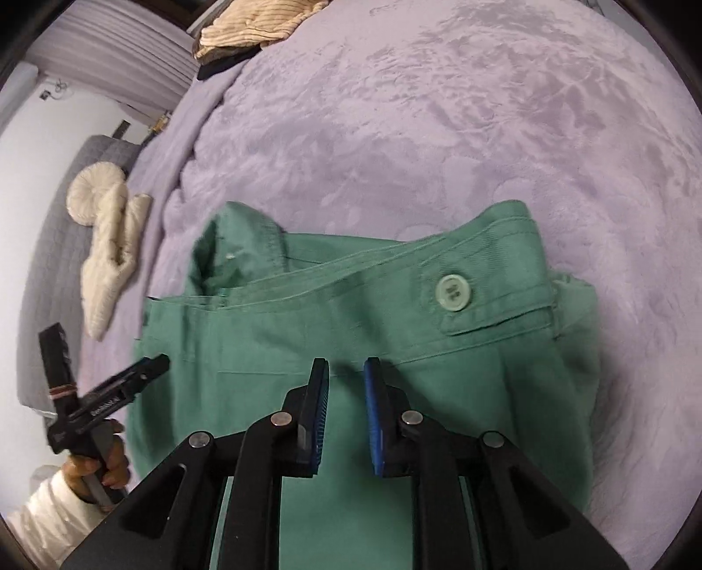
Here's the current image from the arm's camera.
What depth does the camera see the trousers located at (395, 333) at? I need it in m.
around 0.140 metres
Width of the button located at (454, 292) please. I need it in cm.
around 1.8 centimetres
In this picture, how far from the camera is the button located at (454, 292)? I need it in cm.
around 12.5 centimetres
